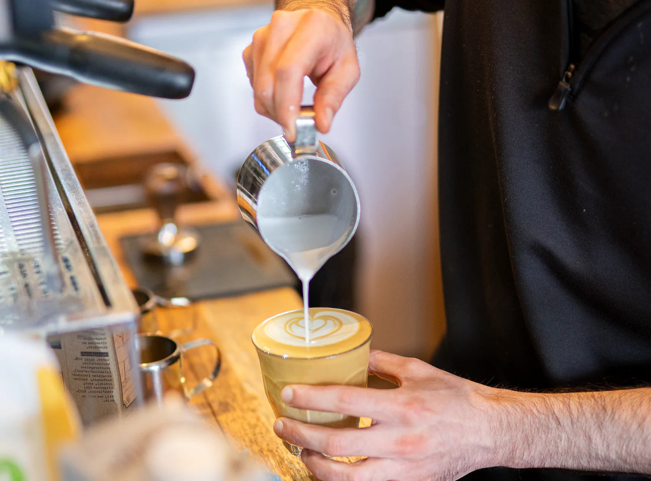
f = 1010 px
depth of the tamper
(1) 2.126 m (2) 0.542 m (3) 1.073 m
3
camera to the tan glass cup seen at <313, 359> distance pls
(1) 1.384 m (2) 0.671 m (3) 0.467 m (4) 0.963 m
2
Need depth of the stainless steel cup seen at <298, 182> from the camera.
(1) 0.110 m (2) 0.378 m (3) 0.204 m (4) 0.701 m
4
